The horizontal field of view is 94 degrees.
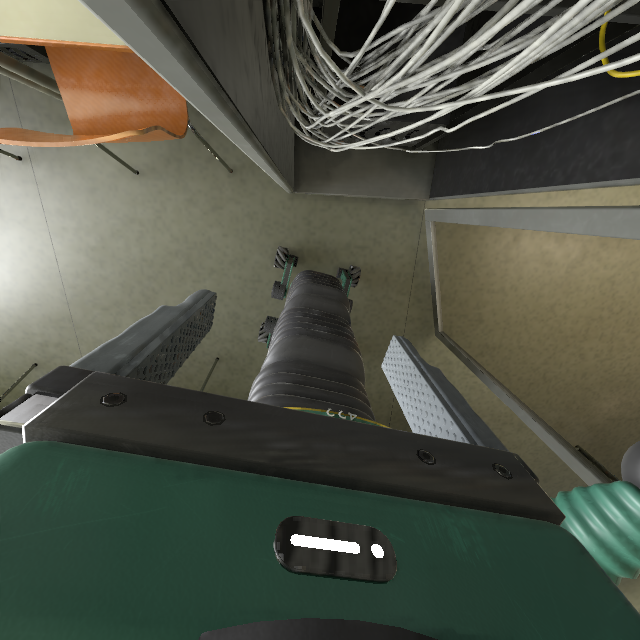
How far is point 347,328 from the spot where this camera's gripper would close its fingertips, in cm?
83.1

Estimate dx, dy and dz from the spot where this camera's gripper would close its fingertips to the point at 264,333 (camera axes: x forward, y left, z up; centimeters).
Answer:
(152.2, 31.1, -7.1)

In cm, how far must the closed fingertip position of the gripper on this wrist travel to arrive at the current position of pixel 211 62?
19.3

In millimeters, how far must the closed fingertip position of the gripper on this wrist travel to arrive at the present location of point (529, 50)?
312

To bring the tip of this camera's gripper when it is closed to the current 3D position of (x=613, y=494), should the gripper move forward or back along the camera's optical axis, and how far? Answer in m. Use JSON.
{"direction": "forward", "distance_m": 0.124}

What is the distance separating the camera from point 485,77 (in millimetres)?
372

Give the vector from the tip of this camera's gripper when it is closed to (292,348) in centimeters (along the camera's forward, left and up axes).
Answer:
(63.3, 6.6, -7.2)

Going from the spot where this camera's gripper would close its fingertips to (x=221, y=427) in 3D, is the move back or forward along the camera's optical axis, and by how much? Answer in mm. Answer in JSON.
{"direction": "back", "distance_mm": 123}

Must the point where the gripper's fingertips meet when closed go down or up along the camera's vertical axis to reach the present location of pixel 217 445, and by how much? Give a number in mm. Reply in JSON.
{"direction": "down", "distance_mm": 17}

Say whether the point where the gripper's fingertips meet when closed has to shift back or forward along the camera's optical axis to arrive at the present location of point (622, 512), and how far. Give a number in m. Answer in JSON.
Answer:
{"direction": "forward", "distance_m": 0.112}

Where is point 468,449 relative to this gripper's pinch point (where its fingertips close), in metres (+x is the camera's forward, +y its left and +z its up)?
(-0.107, -0.049, -0.027)

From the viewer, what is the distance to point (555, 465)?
2.320m

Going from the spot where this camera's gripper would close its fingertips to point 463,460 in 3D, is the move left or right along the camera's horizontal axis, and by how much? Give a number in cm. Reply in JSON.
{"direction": "right", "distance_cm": 4.6}

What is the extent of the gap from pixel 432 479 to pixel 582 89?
39.70 inches

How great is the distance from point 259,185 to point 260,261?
1.289 feet

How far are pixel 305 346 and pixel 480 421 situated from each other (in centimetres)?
71.7

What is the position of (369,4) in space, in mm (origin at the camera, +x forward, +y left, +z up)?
(917, -154, 980)

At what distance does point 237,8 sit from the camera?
26.5 centimetres

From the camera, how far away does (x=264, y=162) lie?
1.738 feet

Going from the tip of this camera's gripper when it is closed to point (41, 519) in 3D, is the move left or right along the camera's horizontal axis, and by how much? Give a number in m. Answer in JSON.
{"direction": "left", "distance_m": 0.026}
